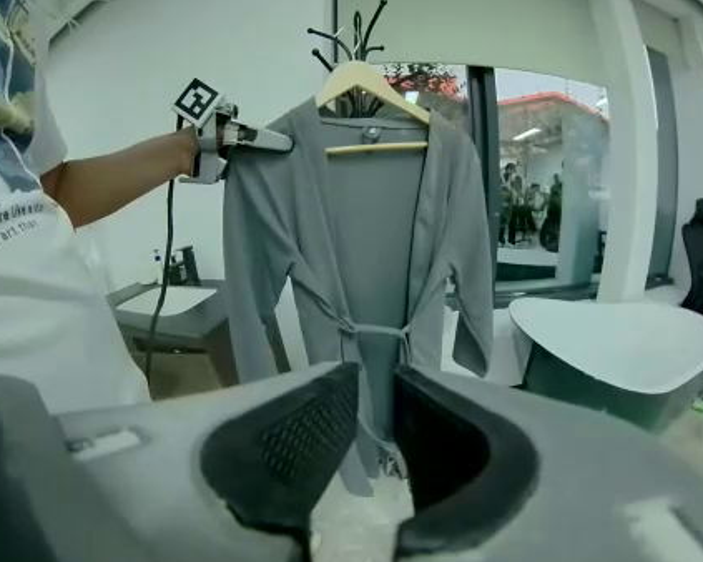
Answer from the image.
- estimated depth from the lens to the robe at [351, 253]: 42.9 cm
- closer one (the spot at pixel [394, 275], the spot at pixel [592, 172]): The spot at pixel [394, 275]
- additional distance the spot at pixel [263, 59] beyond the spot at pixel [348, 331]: 34.6 cm
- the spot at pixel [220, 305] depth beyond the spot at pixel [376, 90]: 53.7 cm
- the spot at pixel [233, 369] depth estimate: 83.4 cm
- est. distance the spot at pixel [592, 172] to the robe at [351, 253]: 157.3 cm
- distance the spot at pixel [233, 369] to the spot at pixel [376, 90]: 91.2 cm
